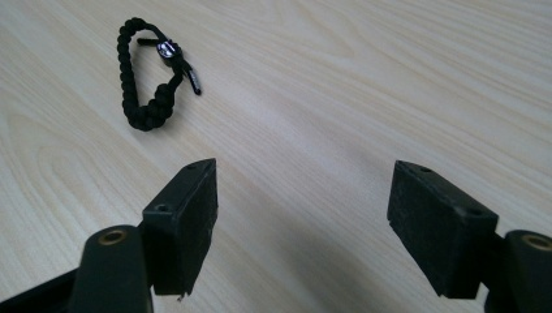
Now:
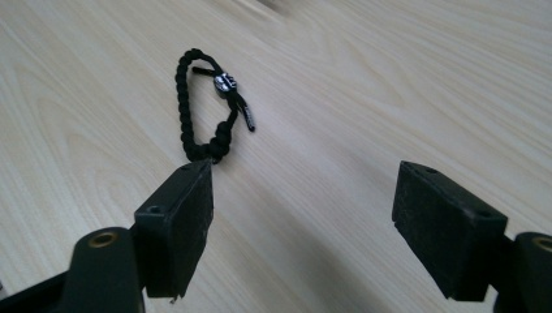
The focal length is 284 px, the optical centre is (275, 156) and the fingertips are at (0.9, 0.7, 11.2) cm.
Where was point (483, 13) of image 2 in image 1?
out of view
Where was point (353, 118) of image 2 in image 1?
[302, 72]
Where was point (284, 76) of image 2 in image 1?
[231, 39]
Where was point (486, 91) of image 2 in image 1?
[440, 37]
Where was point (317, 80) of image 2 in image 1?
[264, 40]
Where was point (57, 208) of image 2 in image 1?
out of view
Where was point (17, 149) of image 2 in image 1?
out of view
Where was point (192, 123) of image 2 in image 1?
[136, 92]
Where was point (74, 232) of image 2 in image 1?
[14, 210]
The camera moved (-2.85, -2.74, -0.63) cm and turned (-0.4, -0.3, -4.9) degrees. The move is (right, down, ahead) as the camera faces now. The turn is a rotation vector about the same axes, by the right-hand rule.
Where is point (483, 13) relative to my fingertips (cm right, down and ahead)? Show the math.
Match in image 1: out of view, so can't triangulate
Estimated depth ≈ 21.9 cm
Right of the camera ≈ 16.2 cm
Down from the camera ≈ -11.1 cm
From the fingertips = (right, down, depth) - fingertips = (16.2, -11.1, 21.9) - (0.9, 0.7, 11.2) = (15.3, -11.8, 10.7) cm
Would closing now pinch that exact spot? no
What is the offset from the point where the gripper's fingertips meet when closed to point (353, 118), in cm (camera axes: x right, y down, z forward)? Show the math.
Match in image 1: (302, 72)
Lens distortion: small
Corrected for the turn = (302, 72) rotated by (0.4, 0.3, 4.9) degrees = (311, 72)
Shift in y = 72 - 118 = -46 px
Pixels from centre = 72 - 156 = -84 px
Depth = (focal length · move down - pixels from centre · move ahead) / shift = (284 · (-2.74) - (-84) · (-0.63)) / (-46) = (-778.16 - 52.92) / (-46) = -831.08 / (-46) = 18.1 cm
Right of the camera = (x - centre x) · depth / focal length = (353 - 275) · 18.1 / 284 = 5.0 cm
Down from the camera = (y - centre y) · depth / focal length = (118 - 156) · 18.1 / 284 = -2.4 cm
From the fingertips = (right, down, depth) - fingertips = (5.0, -2.4, 18.1) - (0.9, 0.7, 11.2) = (4.1, -3.1, 6.9) cm
Would closing now pinch that exact spot? no
